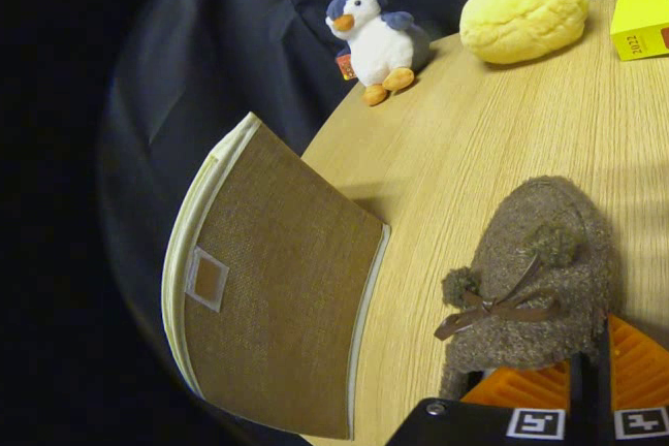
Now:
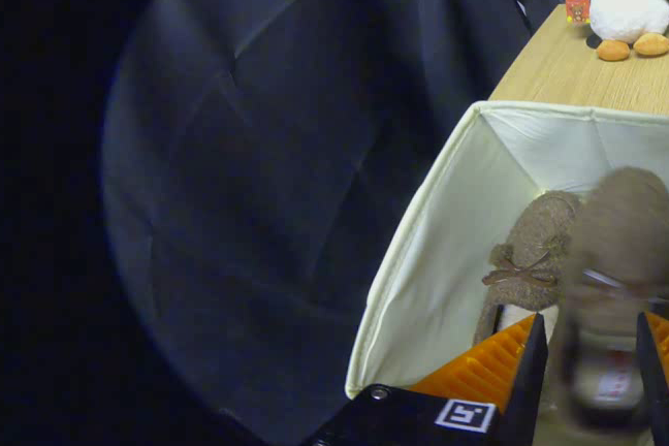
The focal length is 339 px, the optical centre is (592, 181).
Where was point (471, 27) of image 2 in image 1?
[322, 102]
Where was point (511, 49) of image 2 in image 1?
hidden
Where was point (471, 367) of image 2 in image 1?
on the gripper
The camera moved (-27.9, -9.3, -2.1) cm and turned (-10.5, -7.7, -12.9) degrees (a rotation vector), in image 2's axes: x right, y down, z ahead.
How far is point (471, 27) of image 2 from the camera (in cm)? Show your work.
Same point in image 1: (322, 102)
Lens distortion: too large to triangulate
Depth by eye ≈ 79.1 cm
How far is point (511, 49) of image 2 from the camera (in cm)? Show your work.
Same point in image 1: hidden, so can't triangulate
Depth by eye ≈ 90.0 cm
